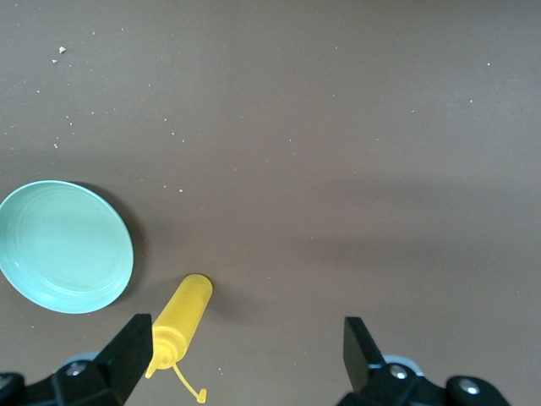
Tell me if the mint-green plate at (66, 249) is further right than the fingers. No.
Give me the side offset to the yellow squeeze bottle at (175, 325), measured from the fingertips. Answer in centimeters. My estimate is 9.7 cm to the left.
Should the arm shift up or down, in the image from its camera, to be aimed at the yellow squeeze bottle at (175, 325)? Go down.
Along the line the hand is pointing, how far ahead of the fingertips does the yellow squeeze bottle at (175, 325) lie (centimeters)? 19.2 cm along the approach axis.
